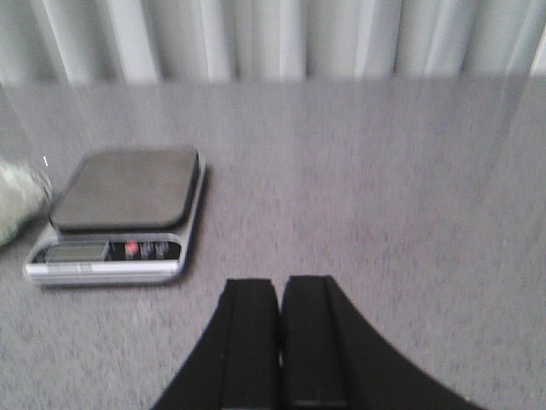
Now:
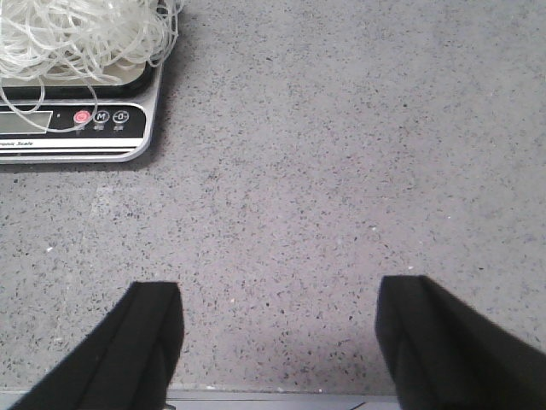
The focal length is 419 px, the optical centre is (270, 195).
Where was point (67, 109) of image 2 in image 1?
[120, 240]
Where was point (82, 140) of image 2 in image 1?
[130, 263]
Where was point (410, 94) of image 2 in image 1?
[390, 227]
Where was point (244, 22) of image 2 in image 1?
[257, 176]
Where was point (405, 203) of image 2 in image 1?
[392, 312]
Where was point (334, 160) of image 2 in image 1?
hidden
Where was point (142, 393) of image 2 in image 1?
on the gripper
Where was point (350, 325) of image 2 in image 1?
out of view
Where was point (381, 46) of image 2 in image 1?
[365, 192]
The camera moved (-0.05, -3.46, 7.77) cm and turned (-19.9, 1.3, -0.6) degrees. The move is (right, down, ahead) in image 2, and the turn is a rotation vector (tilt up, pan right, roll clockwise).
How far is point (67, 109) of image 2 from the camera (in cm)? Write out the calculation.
Match in image 1: (120, 240)
Lens distortion: small
With the camera's turn undone = (120, 240) rotated by (19.9, -1.3, 0.6) degrees = (106, 90)
Shift in x = 106 - 67 = 39 px
Pixels from centre = 106 - 270 = -164 px
Depth = (focal length · move right - pixels from centre · move ahead) / shift = (419 · (-0.05) - (-164) · 7.77) / 39 = (-20.95 - (-1274.28)) / 39 = 1253.33 / 39 = 32.1 cm
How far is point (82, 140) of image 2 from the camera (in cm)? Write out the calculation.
Match in image 1: (130, 263)
Lens distortion: small
With the camera's turn undone = (130, 263) rotated by (19.9, -1.3, 0.6) degrees = (119, 114)
Shift in x = 119 - 82 = 37 px
Pixels from centre = 119 - 270 = -151 px
Depth = (focal length · move right - pixels from centre · move ahead) / shift = (419 · (-0.05) - (-151) · 7.77) / 37 = (-20.95 - (-1173.27)) / 37 = 1152.32 / 37 = 31.1 cm
